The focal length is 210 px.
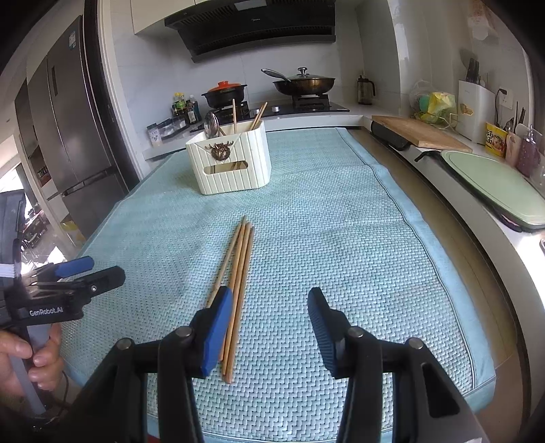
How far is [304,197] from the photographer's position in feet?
1.247

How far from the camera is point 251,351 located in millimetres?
188

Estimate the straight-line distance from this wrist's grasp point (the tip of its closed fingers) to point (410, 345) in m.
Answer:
0.089

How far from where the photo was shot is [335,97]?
1.099 m

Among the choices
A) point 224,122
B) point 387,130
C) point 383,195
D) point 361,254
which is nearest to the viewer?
point 361,254

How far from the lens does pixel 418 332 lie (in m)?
0.163

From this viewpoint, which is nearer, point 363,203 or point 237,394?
point 237,394

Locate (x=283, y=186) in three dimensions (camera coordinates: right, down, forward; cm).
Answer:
(2.9, -10.4, 43.2)

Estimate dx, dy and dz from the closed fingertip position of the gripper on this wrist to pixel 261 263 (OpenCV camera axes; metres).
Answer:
(-0.011, 0.000, 0.149)

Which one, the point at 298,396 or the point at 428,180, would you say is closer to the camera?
the point at 298,396

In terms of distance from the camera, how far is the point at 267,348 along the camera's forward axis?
0.620 ft

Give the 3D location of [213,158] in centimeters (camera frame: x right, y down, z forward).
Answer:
(-11.4, -15.6, 39.5)

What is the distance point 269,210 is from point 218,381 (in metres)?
0.273

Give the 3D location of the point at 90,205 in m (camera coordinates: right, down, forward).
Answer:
(-1.222, -0.207, 1.038)

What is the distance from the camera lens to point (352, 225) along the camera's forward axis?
310 millimetres

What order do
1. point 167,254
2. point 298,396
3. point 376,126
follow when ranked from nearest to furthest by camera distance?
point 298,396
point 167,254
point 376,126

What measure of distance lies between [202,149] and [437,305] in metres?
0.466

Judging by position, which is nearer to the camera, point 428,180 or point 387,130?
point 428,180

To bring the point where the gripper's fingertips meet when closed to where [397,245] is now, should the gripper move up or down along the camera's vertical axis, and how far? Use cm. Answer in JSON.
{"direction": "up", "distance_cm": 2.2}

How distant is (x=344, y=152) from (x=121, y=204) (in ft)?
2.270

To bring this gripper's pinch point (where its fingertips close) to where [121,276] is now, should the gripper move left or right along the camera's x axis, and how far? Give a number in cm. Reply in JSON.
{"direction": "left", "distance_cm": 13.5}

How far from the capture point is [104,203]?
1012 mm

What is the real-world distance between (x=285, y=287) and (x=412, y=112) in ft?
3.291

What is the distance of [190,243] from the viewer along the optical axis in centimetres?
33.3

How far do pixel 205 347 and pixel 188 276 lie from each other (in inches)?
9.04

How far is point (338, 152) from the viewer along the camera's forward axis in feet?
1.810

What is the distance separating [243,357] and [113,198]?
4.097 ft
